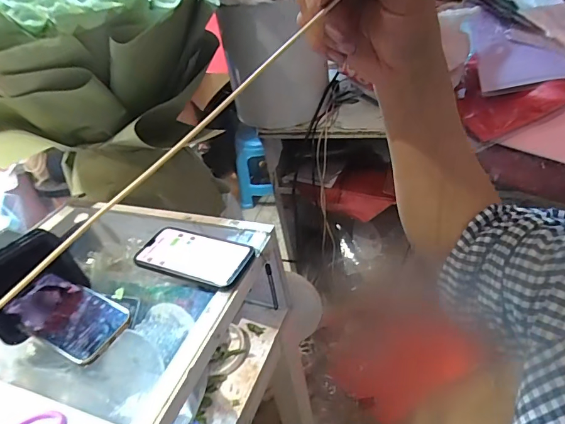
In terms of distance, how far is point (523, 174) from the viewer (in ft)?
2.386

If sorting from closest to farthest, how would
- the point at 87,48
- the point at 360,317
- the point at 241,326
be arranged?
the point at 87,48 → the point at 241,326 → the point at 360,317

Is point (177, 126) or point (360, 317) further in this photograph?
point (360, 317)

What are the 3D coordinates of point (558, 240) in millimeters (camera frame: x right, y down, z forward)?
(184, 19, 257)

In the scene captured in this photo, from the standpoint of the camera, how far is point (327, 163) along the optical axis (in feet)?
3.359

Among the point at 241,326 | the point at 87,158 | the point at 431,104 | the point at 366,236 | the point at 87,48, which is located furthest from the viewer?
the point at 366,236

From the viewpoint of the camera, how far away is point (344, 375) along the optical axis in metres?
1.164

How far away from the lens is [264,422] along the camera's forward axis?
39.98 inches

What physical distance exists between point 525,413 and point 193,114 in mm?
1509

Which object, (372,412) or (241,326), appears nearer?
(241,326)

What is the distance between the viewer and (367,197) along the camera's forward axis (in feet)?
3.018

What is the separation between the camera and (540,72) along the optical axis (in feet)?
2.500

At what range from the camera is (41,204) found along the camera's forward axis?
4.483 feet

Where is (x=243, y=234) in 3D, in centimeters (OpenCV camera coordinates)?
(-5.5, 3.2, 56.9)

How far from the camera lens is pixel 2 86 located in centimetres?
58.8

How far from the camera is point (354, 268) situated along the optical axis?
992 millimetres

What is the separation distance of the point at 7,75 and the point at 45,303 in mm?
321

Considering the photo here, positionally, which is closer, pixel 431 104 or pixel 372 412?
pixel 431 104

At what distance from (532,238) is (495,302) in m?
0.054

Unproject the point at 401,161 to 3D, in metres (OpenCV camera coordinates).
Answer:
(0.096, -0.040, 0.313)

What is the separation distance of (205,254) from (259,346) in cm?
18.1

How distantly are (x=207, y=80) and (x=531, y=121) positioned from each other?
1042 millimetres

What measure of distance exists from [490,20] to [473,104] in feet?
0.567
